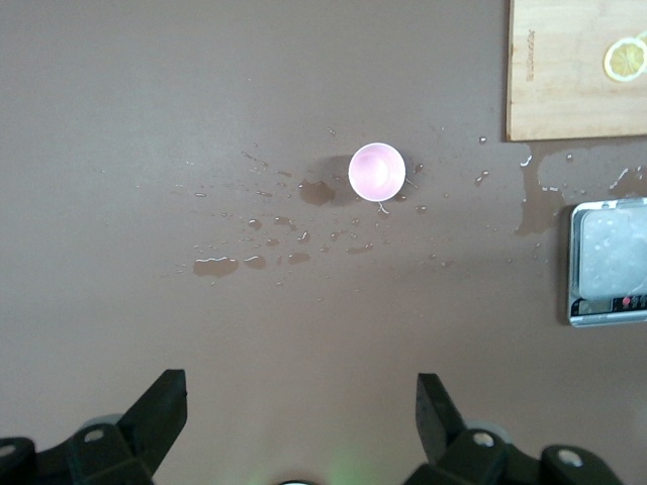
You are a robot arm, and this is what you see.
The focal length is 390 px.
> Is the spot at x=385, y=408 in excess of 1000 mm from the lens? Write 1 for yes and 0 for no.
0
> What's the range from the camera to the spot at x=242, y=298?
roughly 642 mm
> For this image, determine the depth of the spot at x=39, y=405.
roughly 668 mm
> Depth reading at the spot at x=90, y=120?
roughly 584 mm
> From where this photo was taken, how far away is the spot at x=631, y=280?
roughly 610 mm
